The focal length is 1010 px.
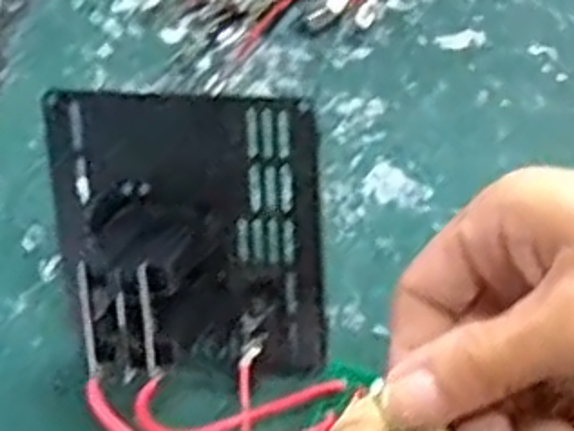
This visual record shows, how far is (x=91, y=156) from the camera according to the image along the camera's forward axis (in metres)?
0.341

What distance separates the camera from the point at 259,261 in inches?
13.47

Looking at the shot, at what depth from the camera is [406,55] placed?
38.1 cm

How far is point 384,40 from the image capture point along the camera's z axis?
1.257 feet

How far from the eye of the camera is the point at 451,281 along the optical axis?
28.4 centimetres

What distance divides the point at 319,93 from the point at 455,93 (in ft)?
0.169

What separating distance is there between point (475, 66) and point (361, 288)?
9.4 centimetres

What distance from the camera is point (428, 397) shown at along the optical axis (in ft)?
0.877

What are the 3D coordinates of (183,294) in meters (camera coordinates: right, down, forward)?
(-0.033, 0.025, 0.344)

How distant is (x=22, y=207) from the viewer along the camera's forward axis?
398 mm

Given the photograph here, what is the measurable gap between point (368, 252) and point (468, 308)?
0.271 feet

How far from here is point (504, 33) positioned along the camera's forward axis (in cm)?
37.6

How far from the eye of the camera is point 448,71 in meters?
0.377

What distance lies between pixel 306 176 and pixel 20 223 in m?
0.125

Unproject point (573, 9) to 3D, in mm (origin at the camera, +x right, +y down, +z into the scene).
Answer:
(109, -79, 374)

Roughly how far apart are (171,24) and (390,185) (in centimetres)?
10.9

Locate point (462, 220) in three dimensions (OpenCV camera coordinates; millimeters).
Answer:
(49, 1, 281)
